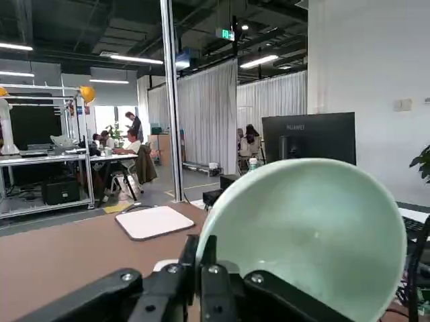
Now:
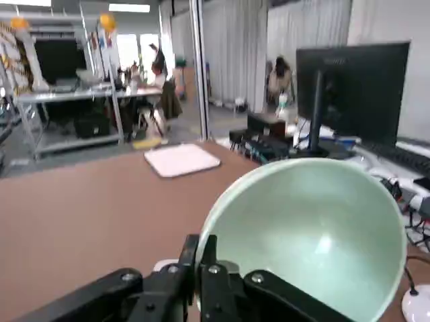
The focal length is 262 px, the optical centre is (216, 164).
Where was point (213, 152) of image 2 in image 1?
[187, 214]
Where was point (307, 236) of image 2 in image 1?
hidden
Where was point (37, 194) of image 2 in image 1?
out of view
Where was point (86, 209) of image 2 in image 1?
[46, 277]
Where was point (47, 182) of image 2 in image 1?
[3, 248]
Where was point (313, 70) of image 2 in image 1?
[278, 135]
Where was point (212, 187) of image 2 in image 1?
hidden
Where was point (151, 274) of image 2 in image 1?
on the gripper
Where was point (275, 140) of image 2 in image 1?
hidden
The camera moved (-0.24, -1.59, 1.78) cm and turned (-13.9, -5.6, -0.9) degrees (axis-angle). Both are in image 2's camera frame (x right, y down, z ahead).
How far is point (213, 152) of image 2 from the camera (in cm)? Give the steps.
Match in image 1: (187, 214)
Lens distortion: small
Corrected for the turn = (187, 214) rotated by (13.9, 5.6, 0.9) degrees = (213, 149)
Parallax in y = 149 − 152 = -3 px, too small to triangulate
Depth ≈ 105.2 cm
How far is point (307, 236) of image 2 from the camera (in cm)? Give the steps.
Match in image 1: hidden, so can't triangulate
Depth ≈ 20.2 cm
